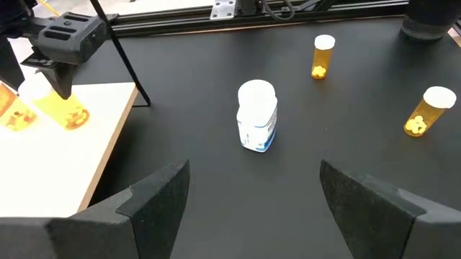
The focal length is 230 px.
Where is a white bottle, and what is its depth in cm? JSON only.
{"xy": [257, 114], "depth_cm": 25.5}
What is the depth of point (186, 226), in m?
0.26
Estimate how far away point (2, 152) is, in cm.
29.9
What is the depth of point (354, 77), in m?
0.36
